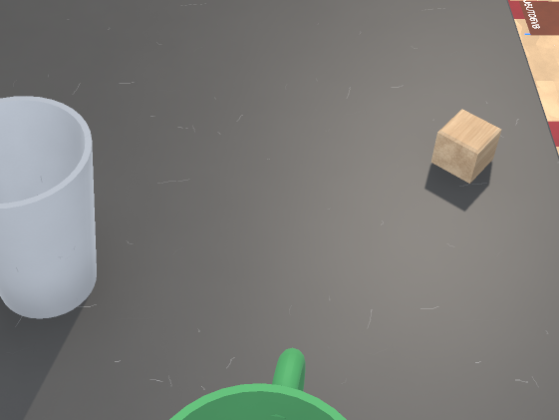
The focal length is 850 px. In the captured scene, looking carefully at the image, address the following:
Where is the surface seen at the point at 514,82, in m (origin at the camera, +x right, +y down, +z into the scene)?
(0.158, -0.086, 0.565)

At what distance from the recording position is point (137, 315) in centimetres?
43.5

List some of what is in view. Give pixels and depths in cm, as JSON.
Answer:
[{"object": "cube", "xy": [465, 146], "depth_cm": 48.5}, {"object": "cup", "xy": [15, 167], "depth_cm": 42.3}]

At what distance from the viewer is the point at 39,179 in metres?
0.431

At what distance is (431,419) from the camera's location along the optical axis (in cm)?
39.9

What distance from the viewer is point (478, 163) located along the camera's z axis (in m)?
0.492

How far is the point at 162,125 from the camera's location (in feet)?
1.737

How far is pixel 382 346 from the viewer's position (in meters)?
0.425

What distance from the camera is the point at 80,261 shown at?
413mm

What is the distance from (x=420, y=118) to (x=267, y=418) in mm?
284

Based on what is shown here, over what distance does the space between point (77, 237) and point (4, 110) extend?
0.070 m

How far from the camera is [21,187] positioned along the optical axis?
0.432 metres

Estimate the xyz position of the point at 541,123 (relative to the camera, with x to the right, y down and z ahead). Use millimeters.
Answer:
(168, -56, 539)
